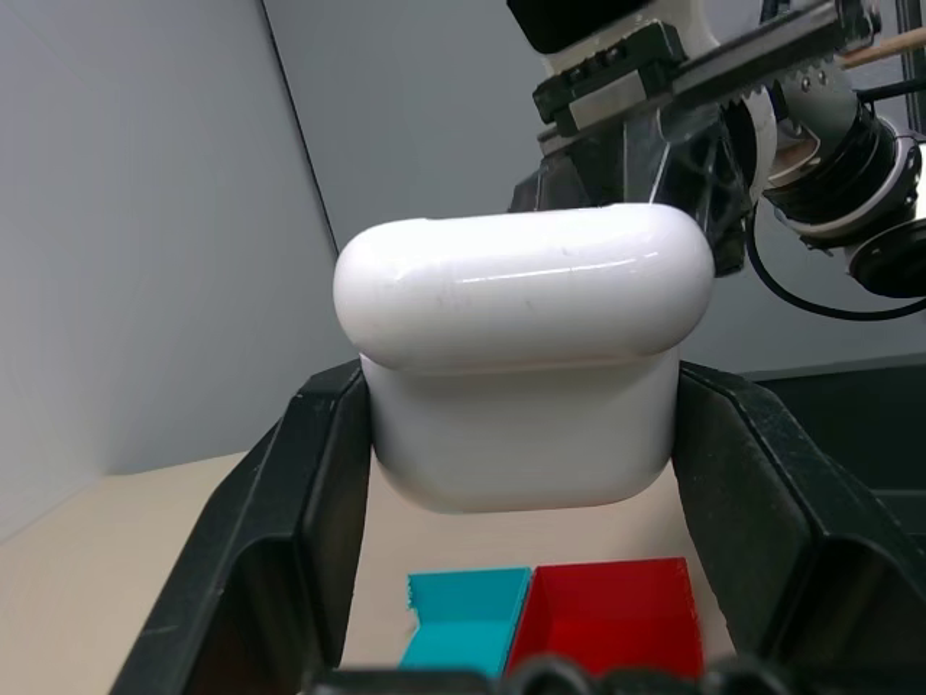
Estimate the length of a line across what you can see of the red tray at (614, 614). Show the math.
True size ≈ 7.6 cm
Endpoints: (523, 612), (696, 617)
Size in pixels = sqrt((696 - 523)^2 + (617 - 612)^2) = 173 px
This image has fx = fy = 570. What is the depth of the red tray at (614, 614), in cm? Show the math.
Depth = focal length * true size / size in pixels = 570 * 7.6 / 173 = 25.0 cm
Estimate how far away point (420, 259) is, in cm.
7.1
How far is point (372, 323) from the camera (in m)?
0.072
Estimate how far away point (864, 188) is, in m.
0.263
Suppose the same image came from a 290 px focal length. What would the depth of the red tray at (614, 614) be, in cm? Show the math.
Depth = focal length * true size / size in pixels = 290 * 7.6 / 173 = 12.7 cm
